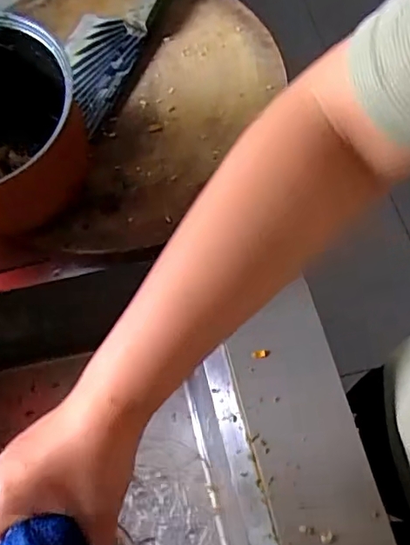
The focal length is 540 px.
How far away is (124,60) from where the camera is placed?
593 mm

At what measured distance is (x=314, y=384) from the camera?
482mm

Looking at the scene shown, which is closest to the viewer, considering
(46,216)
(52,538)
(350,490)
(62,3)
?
(52,538)

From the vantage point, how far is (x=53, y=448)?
28.9cm

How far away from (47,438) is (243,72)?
447mm

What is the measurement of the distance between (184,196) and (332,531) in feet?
1.077

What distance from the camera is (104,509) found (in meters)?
0.289

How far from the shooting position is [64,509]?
0.285 m

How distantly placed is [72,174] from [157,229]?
0.336ft

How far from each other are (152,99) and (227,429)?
1.132ft

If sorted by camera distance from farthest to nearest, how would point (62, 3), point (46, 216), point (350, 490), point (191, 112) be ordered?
point (62, 3)
point (191, 112)
point (46, 216)
point (350, 490)

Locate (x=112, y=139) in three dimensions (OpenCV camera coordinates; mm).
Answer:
(-95, -134, 557)

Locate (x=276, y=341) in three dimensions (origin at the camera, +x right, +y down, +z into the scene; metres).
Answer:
(0.065, 0.064, 0.499)

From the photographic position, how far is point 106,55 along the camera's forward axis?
590 millimetres

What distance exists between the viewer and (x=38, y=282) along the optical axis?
20.82 inches

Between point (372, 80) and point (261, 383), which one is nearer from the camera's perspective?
point (372, 80)

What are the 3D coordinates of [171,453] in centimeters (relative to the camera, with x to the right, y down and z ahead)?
(-4.0, 21.9, 62.8)

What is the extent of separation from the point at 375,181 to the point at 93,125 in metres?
0.336

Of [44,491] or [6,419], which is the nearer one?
[44,491]

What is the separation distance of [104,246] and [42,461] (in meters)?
0.262

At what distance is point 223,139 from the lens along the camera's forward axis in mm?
562

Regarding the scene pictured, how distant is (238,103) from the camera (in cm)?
58.2

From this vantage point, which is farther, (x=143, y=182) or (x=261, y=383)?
(x=143, y=182)
